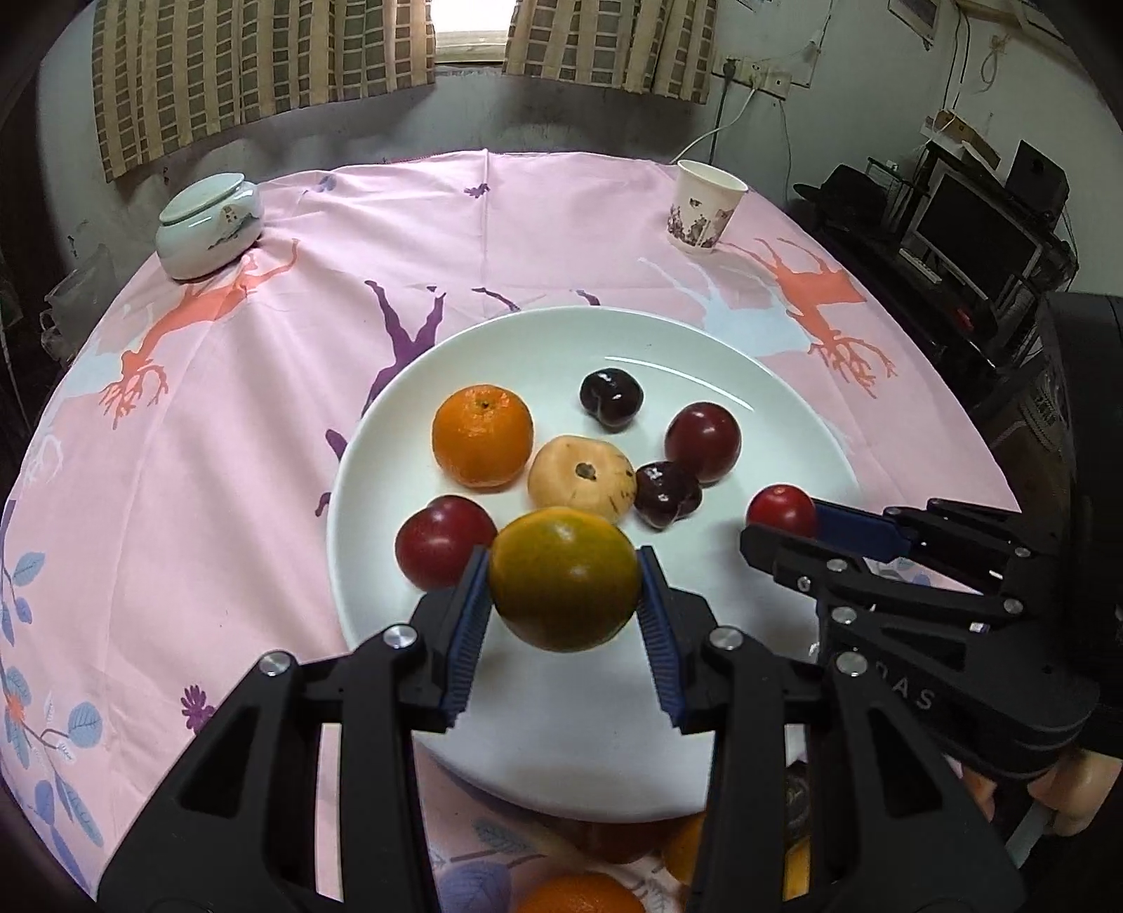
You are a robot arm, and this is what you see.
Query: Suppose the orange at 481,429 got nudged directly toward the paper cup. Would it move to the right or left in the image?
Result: Right
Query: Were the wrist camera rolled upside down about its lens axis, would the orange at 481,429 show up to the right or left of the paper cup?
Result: Right
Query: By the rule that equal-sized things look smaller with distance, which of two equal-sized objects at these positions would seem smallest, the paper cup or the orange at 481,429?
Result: The paper cup
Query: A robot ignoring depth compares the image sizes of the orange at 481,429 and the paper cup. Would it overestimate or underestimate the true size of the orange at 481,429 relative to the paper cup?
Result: Overestimate
